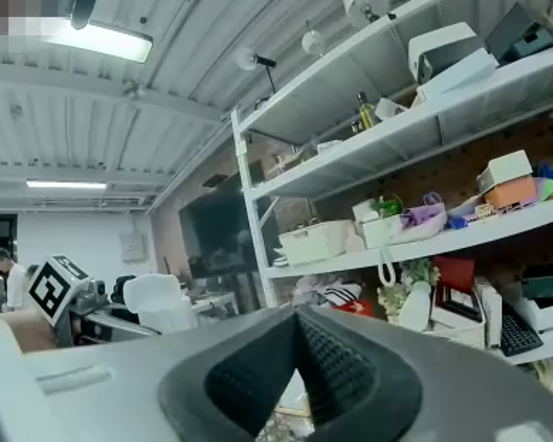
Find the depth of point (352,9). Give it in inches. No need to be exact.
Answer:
Measured from the camera, point (352,9) is 26 inches away.
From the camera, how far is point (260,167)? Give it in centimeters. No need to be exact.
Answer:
Along the camera's viewing axis, point (260,167) is 130 centimeters out.
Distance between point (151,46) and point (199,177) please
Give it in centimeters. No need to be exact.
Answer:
The vector from point (151,46) to point (199,177) has a length of 194 centimeters.
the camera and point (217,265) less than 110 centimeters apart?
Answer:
no
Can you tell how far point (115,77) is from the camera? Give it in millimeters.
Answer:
Relative to the camera, point (115,77) sits at a depth of 1463 millimeters.
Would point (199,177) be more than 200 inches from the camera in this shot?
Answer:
no
